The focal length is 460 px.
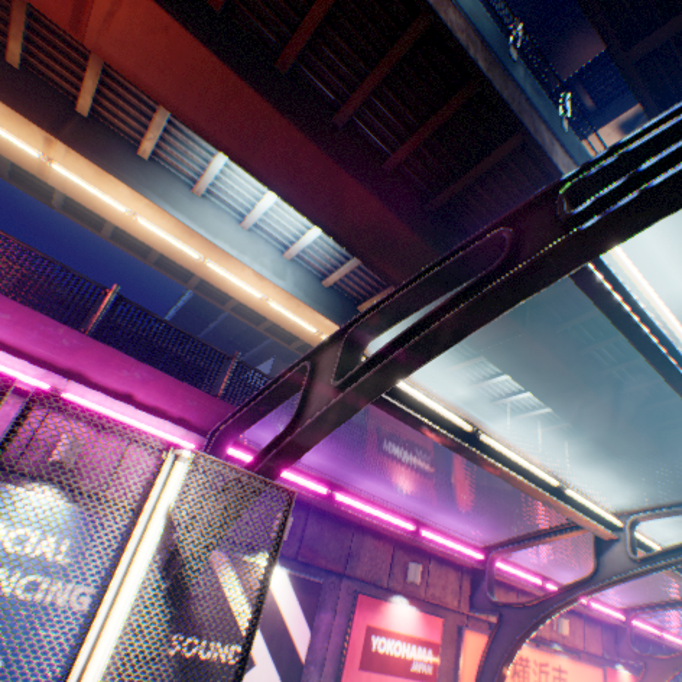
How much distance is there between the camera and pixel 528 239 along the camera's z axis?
377 centimetres

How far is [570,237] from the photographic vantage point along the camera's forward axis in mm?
3267

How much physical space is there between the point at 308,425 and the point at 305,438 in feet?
0.75

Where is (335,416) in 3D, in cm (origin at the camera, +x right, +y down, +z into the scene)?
(-4, 84, 497)

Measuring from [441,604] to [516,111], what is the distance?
12134 mm

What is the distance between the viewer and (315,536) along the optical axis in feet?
29.7

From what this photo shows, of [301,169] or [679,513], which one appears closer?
[679,513]

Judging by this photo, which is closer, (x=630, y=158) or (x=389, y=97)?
(x=630, y=158)

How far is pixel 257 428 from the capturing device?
9.21m

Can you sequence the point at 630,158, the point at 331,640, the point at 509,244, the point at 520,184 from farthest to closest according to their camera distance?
1. the point at 520,184
2. the point at 331,640
3. the point at 509,244
4. the point at 630,158

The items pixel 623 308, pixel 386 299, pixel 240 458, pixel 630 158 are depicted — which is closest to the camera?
pixel 630 158

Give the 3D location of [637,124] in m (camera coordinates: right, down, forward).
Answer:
(15.32, -11.01, 23.65)

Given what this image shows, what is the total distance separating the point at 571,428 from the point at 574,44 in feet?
60.1

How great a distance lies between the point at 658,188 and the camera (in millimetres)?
2897

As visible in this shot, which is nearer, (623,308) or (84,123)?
(623,308)

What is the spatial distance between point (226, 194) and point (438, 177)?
7.05 metres

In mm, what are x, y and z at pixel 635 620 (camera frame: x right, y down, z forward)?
(9593, 9127, 13546)

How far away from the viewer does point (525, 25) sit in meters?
23.2

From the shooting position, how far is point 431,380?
2008 cm

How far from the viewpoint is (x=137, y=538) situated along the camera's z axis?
3.71 m

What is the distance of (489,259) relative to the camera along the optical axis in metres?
4.27

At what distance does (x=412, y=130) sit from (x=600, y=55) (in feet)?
56.4

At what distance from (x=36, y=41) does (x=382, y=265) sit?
10.7 m
